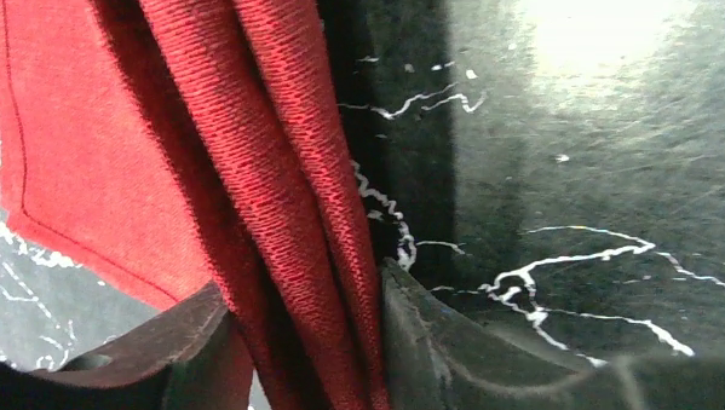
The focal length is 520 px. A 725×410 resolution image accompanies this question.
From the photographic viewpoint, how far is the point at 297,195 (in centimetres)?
11.3

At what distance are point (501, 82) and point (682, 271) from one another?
0.188ft

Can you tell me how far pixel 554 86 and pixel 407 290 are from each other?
0.188ft

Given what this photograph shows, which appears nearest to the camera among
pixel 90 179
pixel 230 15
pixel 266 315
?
pixel 230 15

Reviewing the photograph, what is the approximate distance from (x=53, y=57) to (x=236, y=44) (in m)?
0.160

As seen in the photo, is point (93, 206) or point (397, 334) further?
point (93, 206)

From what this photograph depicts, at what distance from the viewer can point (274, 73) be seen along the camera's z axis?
103 millimetres

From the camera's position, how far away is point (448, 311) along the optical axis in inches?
3.99

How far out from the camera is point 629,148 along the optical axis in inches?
4.60

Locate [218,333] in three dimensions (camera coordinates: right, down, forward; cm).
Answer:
(-2.5, 2.2, 8.9)

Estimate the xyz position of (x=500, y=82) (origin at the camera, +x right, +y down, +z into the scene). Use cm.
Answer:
(3.3, -2.9, 12.7)

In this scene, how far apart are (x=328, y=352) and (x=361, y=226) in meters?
0.032

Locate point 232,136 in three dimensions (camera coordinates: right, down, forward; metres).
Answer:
(-0.026, -0.014, 0.104)

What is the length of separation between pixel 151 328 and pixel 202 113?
0.042 metres

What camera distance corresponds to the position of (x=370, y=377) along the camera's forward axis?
133 mm

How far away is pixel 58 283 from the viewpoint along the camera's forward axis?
27.2 cm

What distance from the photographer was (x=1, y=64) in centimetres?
23.8

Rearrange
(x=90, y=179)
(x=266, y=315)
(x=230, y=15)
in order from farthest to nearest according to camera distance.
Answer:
(x=90, y=179)
(x=266, y=315)
(x=230, y=15)

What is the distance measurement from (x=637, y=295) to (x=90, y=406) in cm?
11.7

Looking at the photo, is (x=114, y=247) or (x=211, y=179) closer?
(x=211, y=179)

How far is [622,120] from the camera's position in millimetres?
116

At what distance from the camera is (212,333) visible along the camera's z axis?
0.285 ft

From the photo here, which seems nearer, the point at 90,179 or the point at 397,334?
the point at 397,334
